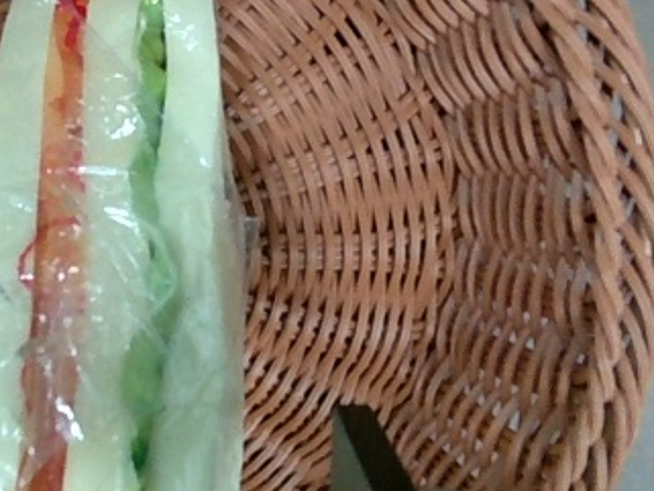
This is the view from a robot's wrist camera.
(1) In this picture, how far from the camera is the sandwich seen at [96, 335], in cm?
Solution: 13.5 centimeters
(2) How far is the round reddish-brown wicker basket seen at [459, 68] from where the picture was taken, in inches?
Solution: 7.9 inches
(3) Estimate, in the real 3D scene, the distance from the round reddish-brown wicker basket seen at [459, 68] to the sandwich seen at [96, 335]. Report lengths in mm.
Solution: 116 millimeters
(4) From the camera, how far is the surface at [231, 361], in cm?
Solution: 15.0 centimeters
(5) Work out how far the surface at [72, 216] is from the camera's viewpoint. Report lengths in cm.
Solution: 14.1 centimeters
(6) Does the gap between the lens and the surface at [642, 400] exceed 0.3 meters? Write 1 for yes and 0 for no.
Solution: 0
